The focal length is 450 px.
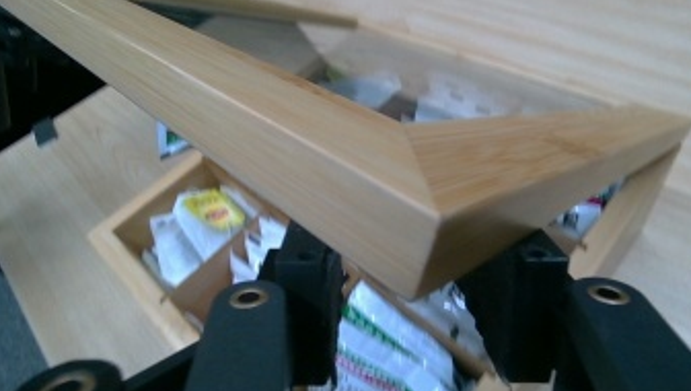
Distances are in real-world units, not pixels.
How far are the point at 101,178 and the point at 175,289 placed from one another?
9.70 inches

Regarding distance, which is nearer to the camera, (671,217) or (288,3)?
(671,217)

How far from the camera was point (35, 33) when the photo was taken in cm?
26.6

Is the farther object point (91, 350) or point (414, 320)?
point (91, 350)

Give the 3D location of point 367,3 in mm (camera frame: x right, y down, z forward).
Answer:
(26, -222, 510)

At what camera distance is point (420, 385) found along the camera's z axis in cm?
17.1

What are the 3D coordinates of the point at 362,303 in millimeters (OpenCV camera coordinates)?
(8, 48, 198)

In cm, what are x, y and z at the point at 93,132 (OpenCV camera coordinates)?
(-25.9, -6.5, 47.0)

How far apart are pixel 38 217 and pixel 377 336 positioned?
35.6 cm

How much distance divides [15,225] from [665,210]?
507 mm

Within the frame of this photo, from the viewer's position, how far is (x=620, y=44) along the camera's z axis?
0.37m

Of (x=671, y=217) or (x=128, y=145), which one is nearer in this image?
(x=671, y=217)

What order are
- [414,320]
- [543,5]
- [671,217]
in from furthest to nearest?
[543,5]
[671,217]
[414,320]

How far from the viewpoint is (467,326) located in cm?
18.6

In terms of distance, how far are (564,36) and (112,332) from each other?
1.438ft

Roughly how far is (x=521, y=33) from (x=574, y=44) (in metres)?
0.05

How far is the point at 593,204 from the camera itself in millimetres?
200

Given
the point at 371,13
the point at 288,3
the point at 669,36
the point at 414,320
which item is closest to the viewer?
the point at 414,320

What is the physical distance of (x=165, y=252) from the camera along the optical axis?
0.26 meters

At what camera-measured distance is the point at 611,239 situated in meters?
0.18

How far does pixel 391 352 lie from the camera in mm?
183

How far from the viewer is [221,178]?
282mm

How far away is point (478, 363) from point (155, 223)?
0.20m
